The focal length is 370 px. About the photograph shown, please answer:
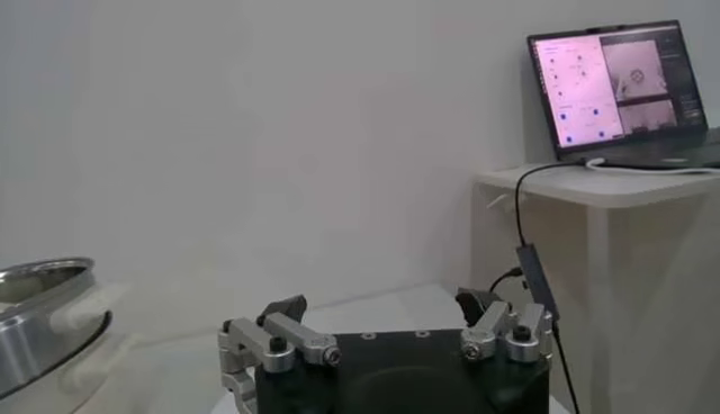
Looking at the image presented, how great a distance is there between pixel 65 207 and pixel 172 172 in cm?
17.8

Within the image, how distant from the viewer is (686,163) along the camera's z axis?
472 mm

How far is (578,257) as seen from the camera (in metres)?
0.670

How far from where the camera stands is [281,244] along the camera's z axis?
69.0cm

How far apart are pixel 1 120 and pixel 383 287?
2.233 ft

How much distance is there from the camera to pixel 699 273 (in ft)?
2.587

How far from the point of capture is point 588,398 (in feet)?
2.330

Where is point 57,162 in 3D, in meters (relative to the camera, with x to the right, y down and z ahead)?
(-0.486, -0.077, 0.587)

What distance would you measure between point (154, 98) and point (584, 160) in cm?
69.2

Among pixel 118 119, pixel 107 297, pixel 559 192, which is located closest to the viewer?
pixel 107 297

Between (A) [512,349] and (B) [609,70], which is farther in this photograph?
(B) [609,70]

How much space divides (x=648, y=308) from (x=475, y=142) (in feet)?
1.658

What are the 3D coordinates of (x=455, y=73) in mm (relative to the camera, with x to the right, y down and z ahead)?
(169, -256, 692)

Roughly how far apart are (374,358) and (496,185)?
0.584 metres

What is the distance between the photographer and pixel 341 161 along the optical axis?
0.679m

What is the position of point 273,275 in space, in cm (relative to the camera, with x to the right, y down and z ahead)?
(-16.9, 11.9, 69.9)

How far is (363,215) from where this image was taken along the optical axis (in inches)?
28.03

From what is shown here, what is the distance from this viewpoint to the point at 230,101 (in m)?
0.614

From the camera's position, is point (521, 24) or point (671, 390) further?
point (671, 390)

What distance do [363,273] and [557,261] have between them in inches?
14.88

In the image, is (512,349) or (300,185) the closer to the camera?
(512,349)

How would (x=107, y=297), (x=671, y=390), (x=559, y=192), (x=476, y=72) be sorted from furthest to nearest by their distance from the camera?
(x=671, y=390), (x=476, y=72), (x=559, y=192), (x=107, y=297)

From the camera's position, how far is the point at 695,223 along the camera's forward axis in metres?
0.763
